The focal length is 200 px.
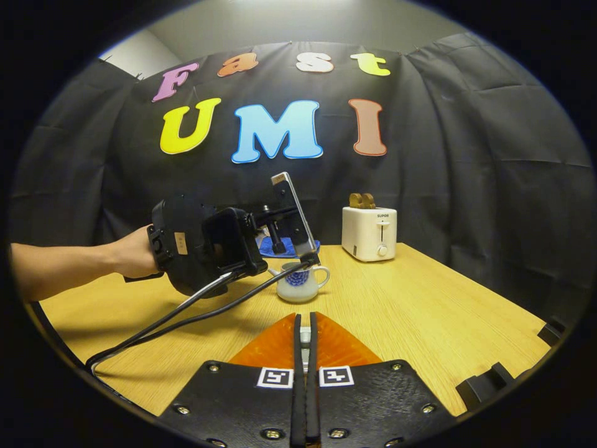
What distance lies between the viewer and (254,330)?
23.9 cm

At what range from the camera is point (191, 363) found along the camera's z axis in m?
0.15

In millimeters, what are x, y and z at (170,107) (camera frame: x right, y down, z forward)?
(-646, -665, 666)

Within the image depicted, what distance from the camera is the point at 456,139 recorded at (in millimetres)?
524

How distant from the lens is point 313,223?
74.0 centimetres

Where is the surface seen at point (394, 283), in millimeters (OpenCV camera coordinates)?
(205, 143, 371)

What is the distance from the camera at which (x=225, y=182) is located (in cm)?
71.9

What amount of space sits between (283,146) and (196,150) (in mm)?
369

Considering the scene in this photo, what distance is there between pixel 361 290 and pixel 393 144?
0.69 meters

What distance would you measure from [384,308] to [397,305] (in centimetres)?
2.6

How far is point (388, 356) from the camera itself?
0.16 meters

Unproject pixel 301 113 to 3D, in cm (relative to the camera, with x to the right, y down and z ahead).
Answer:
(0.9, -50.2, 68.1)

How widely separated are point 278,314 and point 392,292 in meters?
0.22

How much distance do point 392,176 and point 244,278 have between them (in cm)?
68.1

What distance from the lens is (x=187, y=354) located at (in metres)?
0.17

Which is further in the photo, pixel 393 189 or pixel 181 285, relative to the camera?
pixel 393 189

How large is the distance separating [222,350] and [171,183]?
2.587 ft

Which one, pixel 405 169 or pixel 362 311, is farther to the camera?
pixel 405 169

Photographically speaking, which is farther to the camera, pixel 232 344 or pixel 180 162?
pixel 180 162

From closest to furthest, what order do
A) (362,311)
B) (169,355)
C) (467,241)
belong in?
(169,355)
(362,311)
(467,241)

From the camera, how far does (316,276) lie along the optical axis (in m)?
0.44

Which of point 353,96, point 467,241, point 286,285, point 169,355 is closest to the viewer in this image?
point 169,355

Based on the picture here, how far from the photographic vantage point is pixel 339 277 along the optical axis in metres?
0.43
